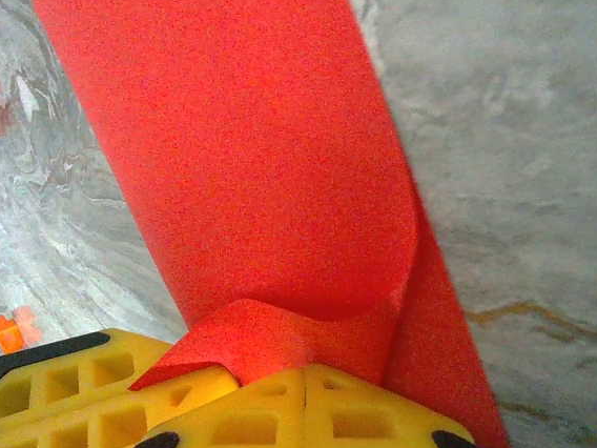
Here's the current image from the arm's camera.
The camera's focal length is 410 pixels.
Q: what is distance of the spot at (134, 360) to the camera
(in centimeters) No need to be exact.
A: 11
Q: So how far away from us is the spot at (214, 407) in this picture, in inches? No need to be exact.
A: 3
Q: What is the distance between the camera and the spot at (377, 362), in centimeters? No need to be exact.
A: 8
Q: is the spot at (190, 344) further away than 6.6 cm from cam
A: yes
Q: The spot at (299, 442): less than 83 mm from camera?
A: yes
